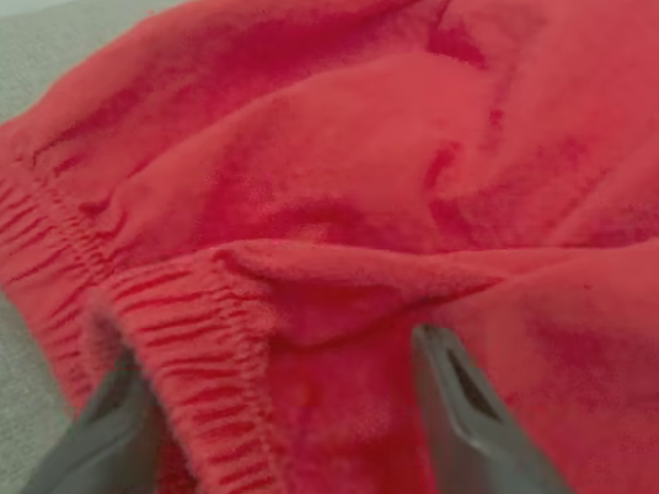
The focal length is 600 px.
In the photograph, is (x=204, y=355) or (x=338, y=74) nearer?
(x=204, y=355)

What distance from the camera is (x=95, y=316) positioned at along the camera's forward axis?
3.66 inches

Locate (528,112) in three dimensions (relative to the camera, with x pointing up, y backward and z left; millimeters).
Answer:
(31, -150, -47)

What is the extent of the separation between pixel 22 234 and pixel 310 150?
62 millimetres

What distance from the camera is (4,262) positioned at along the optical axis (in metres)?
0.11

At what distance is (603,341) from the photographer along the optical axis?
107 mm

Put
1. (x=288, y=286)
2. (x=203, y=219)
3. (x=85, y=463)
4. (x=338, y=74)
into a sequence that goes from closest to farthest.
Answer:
(x=85, y=463), (x=288, y=286), (x=203, y=219), (x=338, y=74)

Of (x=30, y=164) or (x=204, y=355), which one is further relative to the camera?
(x=30, y=164)

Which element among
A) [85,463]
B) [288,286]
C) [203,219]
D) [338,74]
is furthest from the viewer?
[338,74]

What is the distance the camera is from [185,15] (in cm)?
13.8

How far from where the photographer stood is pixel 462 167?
5.69 inches

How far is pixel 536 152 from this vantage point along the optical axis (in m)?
0.15

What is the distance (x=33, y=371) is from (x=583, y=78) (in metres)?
0.15

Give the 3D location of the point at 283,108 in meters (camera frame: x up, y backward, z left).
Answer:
(0.030, -0.136, 0.010)

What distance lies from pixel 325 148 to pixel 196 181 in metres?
0.03

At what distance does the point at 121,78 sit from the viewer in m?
0.13

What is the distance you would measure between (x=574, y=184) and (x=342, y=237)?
0.06 meters

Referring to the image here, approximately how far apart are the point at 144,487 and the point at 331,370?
0.122 feet

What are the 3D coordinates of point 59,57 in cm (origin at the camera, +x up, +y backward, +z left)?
(7.3, -22.8, 10.3)

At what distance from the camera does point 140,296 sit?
0.295 ft

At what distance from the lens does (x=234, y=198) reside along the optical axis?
12.5cm

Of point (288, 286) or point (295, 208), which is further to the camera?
point (295, 208)

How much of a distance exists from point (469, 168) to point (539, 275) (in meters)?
0.04
